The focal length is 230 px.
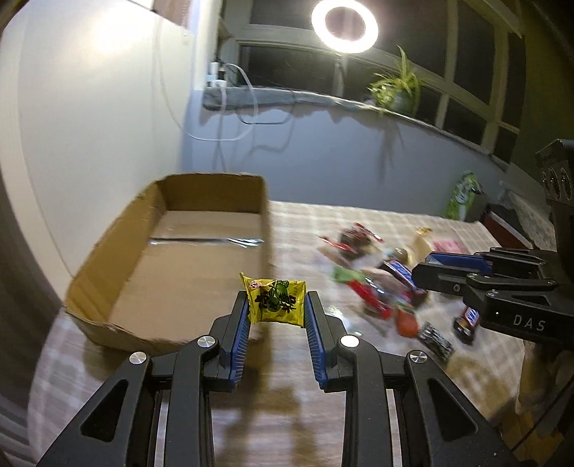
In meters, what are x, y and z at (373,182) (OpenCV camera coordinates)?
(0.336, -0.200, 0.841)

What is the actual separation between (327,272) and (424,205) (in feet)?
2.89

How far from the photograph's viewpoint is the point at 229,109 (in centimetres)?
65.0

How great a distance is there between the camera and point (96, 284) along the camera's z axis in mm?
159

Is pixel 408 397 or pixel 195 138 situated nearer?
pixel 408 397

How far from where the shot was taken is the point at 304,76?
4.043ft

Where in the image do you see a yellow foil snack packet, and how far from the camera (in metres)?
(277,301), 0.115 metres

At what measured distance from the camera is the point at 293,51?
1.12 metres

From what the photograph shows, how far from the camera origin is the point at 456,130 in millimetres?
1413

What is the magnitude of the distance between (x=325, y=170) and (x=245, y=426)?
79.4 centimetres

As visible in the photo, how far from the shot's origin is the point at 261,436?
0.12m

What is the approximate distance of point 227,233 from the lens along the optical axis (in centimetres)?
30.6

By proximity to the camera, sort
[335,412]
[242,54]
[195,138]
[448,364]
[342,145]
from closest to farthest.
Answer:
[335,412], [448,364], [195,138], [342,145], [242,54]

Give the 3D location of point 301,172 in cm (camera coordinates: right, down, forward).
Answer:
(5.4, -21.9, 80.2)

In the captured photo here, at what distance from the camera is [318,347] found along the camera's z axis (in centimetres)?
7.7

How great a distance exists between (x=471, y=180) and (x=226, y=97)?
1.04 metres

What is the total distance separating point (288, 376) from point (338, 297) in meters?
0.11

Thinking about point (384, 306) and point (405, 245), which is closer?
point (384, 306)
